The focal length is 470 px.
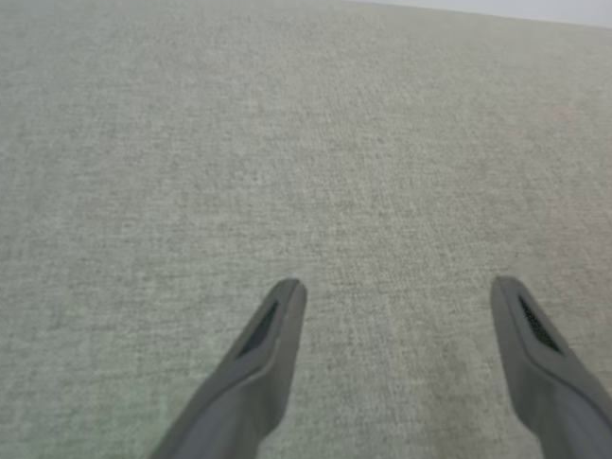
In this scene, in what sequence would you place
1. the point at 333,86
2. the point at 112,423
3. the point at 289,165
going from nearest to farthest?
the point at 112,423, the point at 289,165, the point at 333,86

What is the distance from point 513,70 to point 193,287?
19.5 cm

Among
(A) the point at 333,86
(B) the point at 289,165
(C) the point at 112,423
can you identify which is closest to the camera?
(C) the point at 112,423

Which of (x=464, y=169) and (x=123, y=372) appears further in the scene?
(x=464, y=169)

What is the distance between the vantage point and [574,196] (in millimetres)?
157

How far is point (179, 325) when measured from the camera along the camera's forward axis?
0.119m

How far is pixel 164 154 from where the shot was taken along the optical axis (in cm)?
16.1

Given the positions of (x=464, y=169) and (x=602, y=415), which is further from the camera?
(x=464, y=169)

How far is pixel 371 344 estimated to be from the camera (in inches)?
4.58

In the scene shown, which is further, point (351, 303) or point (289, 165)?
point (289, 165)

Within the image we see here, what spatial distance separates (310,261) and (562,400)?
0.260 feet

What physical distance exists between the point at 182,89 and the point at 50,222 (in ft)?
0.253

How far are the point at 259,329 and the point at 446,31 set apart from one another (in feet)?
0.769

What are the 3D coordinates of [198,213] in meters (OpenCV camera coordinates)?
(-0.031, -0.005, 0.143)

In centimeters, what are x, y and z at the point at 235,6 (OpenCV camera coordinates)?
(-4.0, -12.6, 26.9)

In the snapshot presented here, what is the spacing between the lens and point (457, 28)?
26.6 centimetres

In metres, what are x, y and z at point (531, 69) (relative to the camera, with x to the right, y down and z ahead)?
(0.118, -0.085, 0.229)

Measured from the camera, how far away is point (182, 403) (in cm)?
10.7

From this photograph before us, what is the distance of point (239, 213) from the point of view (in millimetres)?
144

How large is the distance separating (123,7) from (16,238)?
16.9 centimetres

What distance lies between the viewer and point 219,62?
211 millimetres

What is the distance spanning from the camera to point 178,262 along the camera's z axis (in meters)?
0.131

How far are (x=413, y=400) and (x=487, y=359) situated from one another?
2.3 centimetres
